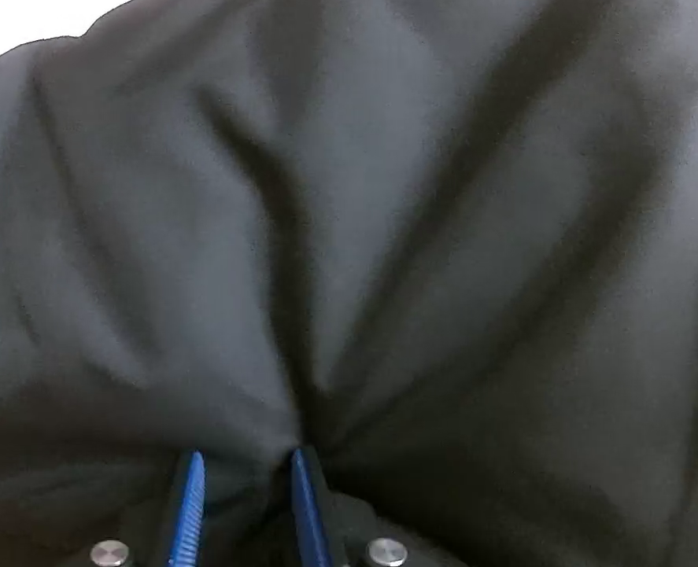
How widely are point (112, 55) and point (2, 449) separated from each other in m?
0.12

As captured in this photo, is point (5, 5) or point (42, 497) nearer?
point (42, 497)

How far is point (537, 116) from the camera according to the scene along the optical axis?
0.10 metres

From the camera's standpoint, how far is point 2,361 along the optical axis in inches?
4.15

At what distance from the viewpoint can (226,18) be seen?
0.368ft

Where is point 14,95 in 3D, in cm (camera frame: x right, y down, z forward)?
(-10.5, -6.8, 12.4)

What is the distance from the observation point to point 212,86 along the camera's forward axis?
0.11m

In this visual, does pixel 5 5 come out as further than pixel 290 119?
Yes

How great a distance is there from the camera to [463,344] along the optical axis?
0.339 feet

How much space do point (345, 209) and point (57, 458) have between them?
99 millimetres

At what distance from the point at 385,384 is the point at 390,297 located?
0.02m

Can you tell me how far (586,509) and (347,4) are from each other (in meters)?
0.12

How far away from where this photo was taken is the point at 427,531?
0.10 metres

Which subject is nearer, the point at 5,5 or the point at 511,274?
the point at 511,274

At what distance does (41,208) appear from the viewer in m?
0.11

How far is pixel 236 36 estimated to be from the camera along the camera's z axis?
0.361 feet

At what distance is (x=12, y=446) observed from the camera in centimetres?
10.6

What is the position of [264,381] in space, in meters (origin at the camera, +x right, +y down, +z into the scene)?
(-0.019, 0.023, 0.109)

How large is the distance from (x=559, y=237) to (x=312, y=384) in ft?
0.22

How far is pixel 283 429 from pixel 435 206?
62mm

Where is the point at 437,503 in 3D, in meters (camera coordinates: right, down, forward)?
(0.022, 0.049, 0.102)
